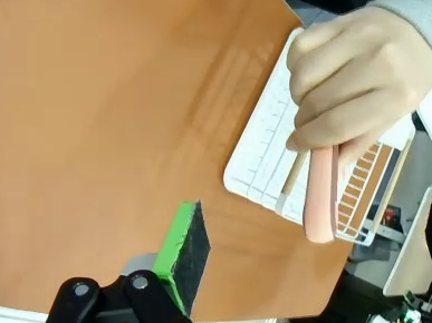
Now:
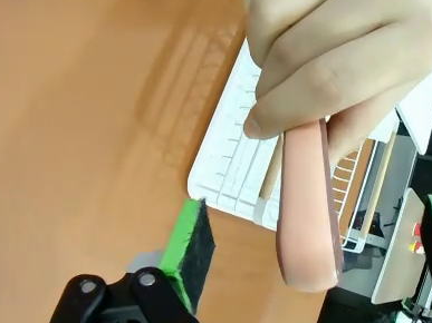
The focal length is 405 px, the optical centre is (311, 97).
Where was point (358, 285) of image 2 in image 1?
[373, 275]
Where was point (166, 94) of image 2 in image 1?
[212, 101]
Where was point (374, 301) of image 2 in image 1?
[385, 293]
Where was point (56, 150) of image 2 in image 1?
[120, 146]
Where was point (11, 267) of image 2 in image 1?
[75, 237]
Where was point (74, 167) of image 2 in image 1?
[133, 159]
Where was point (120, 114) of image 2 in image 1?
[172, 117]
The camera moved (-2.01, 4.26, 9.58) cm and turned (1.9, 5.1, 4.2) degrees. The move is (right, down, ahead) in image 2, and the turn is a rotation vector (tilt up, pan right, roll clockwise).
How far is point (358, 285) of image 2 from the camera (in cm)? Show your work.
Match in image 1: (373, 275)
Lens distortion: too large to triangulate
Depth ≈ 244.8 cm
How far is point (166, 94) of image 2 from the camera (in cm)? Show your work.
Match in image 1: (212, 101)
Lens distortion: too large to triangulate
Depth ≈ 48.3 cm
